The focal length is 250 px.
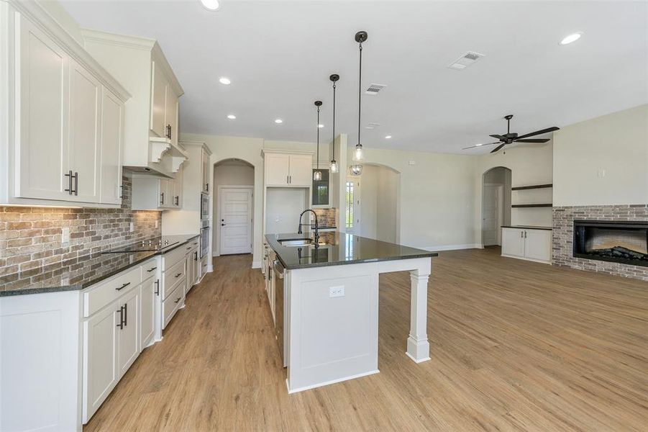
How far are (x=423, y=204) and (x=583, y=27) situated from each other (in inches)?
219

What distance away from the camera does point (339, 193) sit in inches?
218

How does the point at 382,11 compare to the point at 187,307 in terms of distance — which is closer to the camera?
the point at 382,11

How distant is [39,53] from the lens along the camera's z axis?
142 cm

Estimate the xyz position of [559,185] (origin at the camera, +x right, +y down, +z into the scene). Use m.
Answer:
(5.24, -0.68, 5.51)

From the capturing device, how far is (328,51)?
2.59 meters

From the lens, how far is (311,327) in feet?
5.94

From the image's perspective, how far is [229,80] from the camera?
3.18 m

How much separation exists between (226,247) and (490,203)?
354 inches

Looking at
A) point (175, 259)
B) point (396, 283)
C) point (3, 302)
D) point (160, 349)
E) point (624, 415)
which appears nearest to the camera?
point (3, 302)

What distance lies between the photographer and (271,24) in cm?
223

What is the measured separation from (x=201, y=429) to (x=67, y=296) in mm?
1079

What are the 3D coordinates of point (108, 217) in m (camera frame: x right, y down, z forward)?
(-2.24, 0.02, 2.59)

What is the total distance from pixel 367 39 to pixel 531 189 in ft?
22.6

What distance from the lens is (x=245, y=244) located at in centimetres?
741

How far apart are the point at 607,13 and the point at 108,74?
4245 mm

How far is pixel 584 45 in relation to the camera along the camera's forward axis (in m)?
2.55

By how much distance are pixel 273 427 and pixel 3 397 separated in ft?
4.58

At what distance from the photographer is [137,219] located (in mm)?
3203

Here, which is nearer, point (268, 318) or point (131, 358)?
point (131, 358)

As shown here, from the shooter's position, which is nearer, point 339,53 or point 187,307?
point 339,53

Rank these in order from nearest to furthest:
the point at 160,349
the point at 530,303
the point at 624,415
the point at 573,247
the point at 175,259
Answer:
the point at 624,415
the point at 160,349
the point at 175,259
the point at 530,303
the point at 573,247

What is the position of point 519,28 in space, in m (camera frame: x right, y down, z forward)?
(1.81, -1.73, 2.29)
